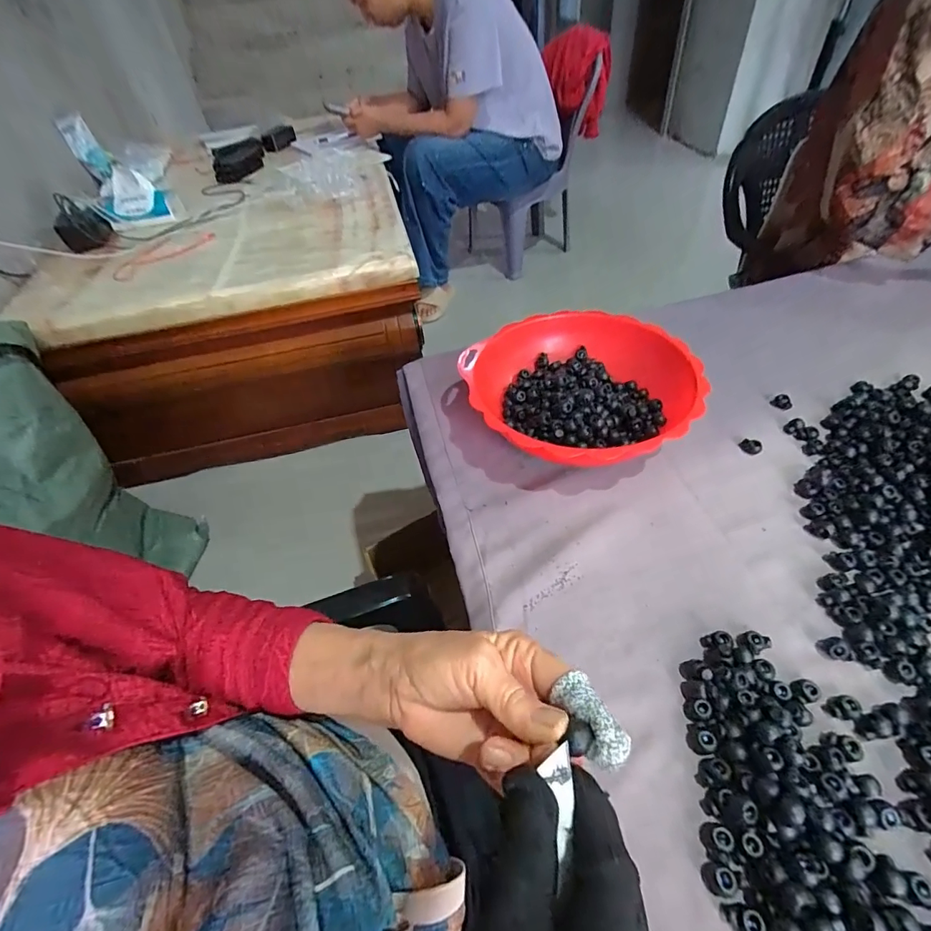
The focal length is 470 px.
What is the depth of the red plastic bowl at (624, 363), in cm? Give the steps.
Endpoints: (467, 385), (710, 385)
Physical span ≈ 27.4 cm
Span in pixels = 710 − 467 = 243 px
Distance = focal length × physical span / span in pixels = 470 × 27.4 / 243 = 53.0 cm
